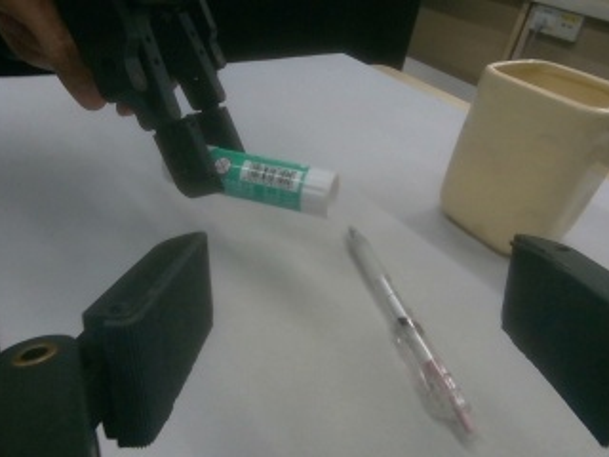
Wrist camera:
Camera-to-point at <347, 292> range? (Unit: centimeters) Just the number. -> 24.3
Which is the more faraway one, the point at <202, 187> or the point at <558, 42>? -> point at <558, 42>
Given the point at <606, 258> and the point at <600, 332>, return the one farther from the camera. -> point at <606, 258>
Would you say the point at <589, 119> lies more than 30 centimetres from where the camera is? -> No.
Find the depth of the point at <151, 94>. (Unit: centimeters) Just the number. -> 19.1
